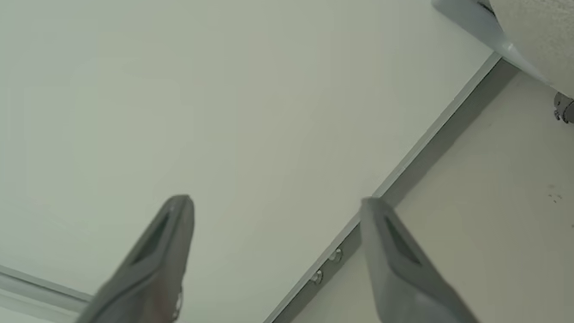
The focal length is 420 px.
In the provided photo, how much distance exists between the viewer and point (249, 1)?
690mm

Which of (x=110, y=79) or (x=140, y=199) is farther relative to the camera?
(x=140, y=199)

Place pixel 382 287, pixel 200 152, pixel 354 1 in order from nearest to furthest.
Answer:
1. pixel 382 287
2. pixel 354 1
3. pixel 200 152

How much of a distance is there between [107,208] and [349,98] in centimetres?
55.5

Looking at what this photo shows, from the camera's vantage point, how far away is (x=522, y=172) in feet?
2.280

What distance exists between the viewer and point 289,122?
806mm

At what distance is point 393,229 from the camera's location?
9.8 centimetres

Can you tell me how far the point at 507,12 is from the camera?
1.361 feet

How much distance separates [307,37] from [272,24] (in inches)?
2.47

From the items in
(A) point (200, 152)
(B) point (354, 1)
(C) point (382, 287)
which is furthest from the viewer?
(A) point (200, 152)

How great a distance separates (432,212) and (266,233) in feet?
1.151

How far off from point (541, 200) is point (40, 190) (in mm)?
914

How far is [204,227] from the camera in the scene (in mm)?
923

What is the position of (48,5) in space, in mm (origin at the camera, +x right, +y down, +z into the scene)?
(-389, -255, 663)

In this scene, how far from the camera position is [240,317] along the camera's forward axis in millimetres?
1084

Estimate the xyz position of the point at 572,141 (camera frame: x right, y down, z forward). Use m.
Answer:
(0.419, -0.028, 0.638)

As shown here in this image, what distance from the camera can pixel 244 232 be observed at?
93.9 centimetres

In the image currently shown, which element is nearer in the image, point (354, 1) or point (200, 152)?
point (354, 1)

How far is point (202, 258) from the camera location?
96.8 cm

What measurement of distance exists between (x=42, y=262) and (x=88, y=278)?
0.111 meters

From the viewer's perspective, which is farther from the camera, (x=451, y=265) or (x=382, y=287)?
(x=451, y=265)

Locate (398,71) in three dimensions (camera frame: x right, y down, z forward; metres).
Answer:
(0.199, -0.160, 0.770)

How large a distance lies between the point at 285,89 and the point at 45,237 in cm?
63.3
